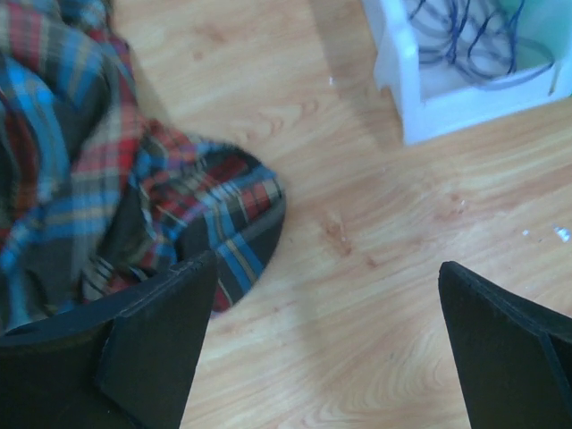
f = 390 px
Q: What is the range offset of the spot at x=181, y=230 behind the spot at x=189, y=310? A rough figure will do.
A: About 0.14 metres further away.
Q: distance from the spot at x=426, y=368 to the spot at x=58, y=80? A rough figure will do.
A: They're about 0.31 metres apart.
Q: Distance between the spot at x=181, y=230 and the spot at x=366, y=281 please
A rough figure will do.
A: It comes to 0.13 metres.
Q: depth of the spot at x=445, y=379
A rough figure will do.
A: Maybe 0.26 metres.
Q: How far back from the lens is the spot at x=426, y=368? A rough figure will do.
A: Around 0.26 metres.
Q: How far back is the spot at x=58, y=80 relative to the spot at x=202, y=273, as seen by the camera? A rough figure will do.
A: by 0.12 metres
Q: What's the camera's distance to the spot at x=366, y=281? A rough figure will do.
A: About 0.28 metres from the camera.
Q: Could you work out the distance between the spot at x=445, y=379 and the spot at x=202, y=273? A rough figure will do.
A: Around 0.21 metres, point to point.
